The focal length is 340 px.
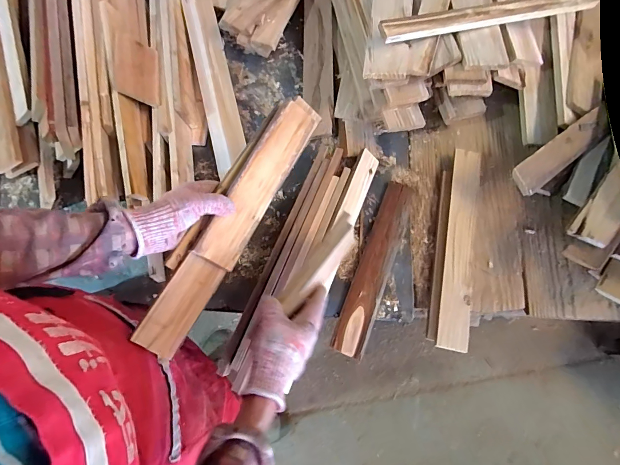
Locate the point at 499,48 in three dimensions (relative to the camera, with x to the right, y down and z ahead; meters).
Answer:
(0.342, -0.331, 0.622)

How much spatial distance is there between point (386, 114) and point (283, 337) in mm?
492

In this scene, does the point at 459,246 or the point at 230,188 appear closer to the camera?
the point at 230,188

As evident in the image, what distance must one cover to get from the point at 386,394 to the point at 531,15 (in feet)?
3.68

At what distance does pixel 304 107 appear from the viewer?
0.57 meters

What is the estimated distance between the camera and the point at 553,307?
0.65 meters

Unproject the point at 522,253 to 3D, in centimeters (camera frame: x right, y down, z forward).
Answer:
(41.9, 4.2, 68.0)

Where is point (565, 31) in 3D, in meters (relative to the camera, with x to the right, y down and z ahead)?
(0.531, -0.417, 0.717)

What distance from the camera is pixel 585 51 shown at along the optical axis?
28.30 inches

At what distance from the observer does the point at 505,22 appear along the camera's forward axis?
63.4 centimetres

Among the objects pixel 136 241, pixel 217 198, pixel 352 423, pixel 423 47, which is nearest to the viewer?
pixel 136 241

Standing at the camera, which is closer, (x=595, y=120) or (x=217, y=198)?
(x=217, y=198)

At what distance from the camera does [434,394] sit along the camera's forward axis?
1.20 metres

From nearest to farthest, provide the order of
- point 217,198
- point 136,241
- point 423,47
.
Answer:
point 136,241 → point 217,198 → point 423,47

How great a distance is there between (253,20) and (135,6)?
248 millimetres

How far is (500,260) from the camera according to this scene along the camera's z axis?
2.219ft

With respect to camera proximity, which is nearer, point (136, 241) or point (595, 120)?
point (136, 241)

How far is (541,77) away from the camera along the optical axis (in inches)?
28.36

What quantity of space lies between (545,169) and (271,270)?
535mm

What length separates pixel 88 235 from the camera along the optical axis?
1.267ft

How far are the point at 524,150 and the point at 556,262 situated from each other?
23.8 cm

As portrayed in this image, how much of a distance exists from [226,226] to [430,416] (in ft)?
3.49

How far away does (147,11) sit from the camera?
2.497 feet
